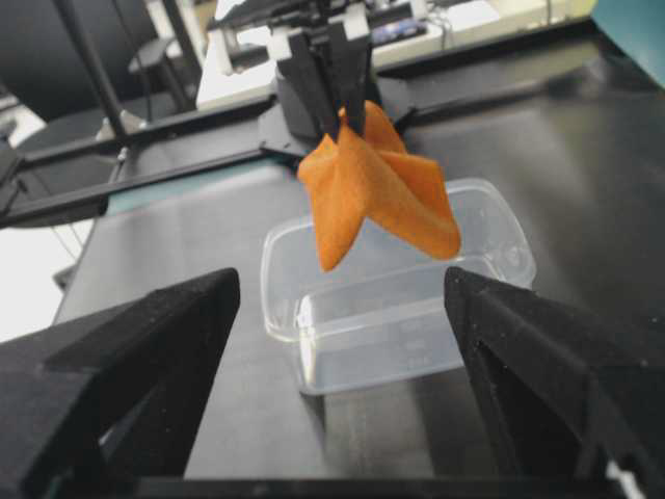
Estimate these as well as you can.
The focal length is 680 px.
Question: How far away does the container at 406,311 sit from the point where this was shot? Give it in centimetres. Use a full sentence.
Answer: Relative to the camera, the container at 406,311 sits at a depth of 43.4 cm.

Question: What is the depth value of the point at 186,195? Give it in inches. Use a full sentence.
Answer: The range from the camera to the point at 186,195 is 29.7 in.

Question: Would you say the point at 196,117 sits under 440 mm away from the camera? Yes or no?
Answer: no

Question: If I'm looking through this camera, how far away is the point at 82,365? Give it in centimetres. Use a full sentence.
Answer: The point at 82,365 sits 8.9 cm from the camera.

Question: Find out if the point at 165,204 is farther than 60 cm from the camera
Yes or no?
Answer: yes

